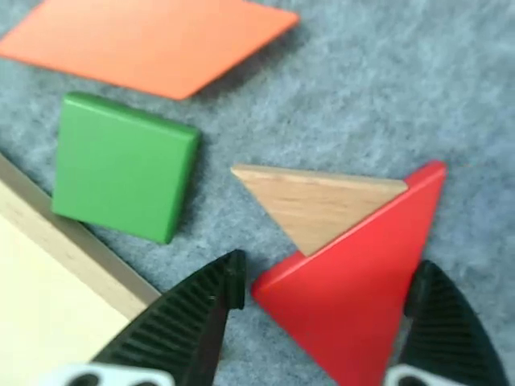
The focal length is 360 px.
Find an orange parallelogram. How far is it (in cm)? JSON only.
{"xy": [154, 40], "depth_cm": 8.8}
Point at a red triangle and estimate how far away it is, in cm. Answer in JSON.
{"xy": [354, 293], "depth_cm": 11.3}
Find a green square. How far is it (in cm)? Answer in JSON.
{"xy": [121, 166], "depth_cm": 10.1}
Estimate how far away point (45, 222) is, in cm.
10.9
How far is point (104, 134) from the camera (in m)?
0.10
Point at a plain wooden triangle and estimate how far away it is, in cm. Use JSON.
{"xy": [318, 201], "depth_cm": 10.2}
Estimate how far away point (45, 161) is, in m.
0.11
